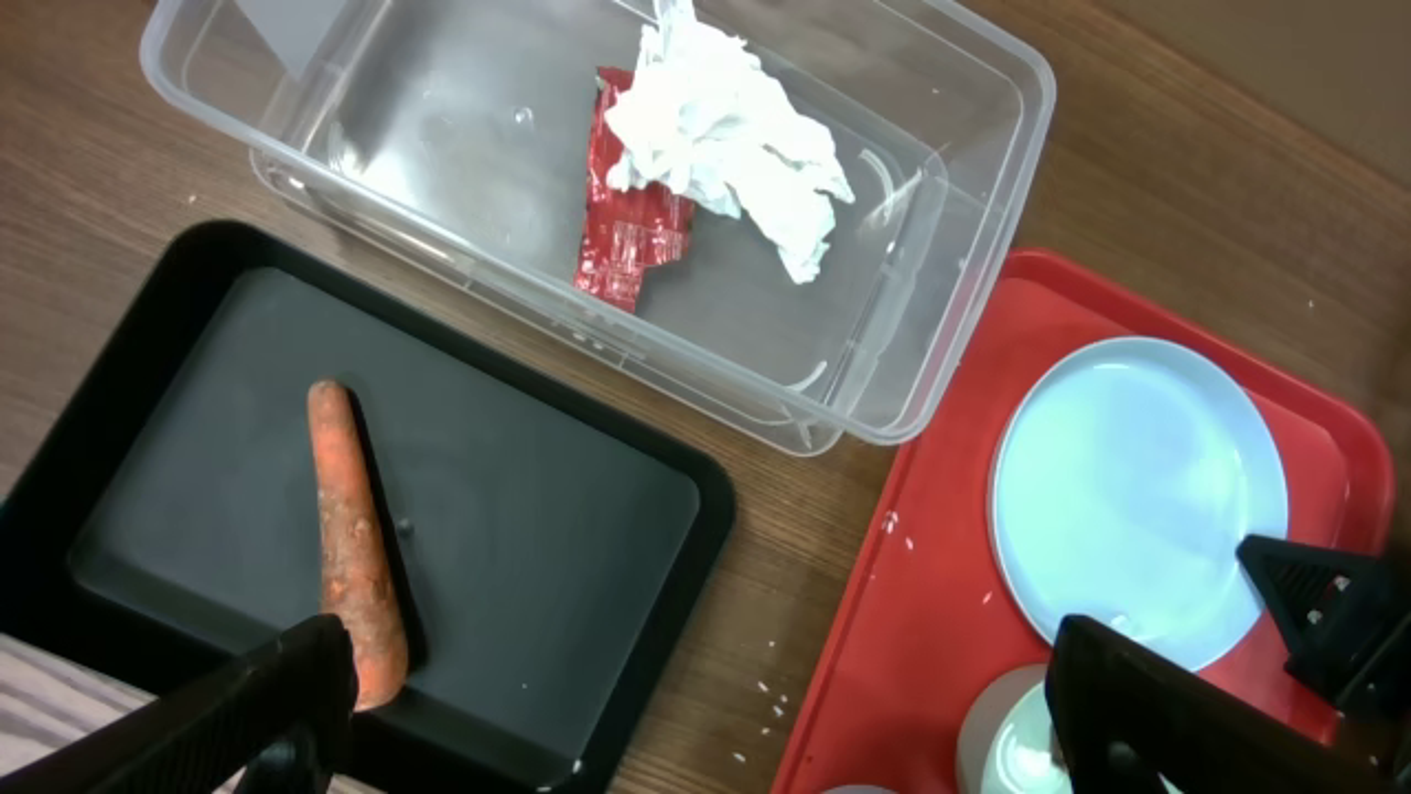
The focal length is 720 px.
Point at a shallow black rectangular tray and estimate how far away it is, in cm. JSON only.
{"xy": [561, 514], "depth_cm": 35.3}
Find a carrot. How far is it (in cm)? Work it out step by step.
Position in the image: (360, 594)
Edge pixels: (309, 391), (382, 705)
Size in pixels = √((382 - 309)² + (705 - 391)²) = 322 px
Real size ≈ 14.2 cm
Depth = focal length · real size / size in pixels = 720 · 14.2 / 322 = 31.8 cm
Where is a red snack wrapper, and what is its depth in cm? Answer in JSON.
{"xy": [640, 219], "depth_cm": 34.8}
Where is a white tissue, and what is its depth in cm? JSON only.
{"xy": [713, 131], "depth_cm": 34.1}
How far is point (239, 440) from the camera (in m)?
0.331
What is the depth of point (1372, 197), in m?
0.459
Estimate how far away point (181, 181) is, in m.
0.337
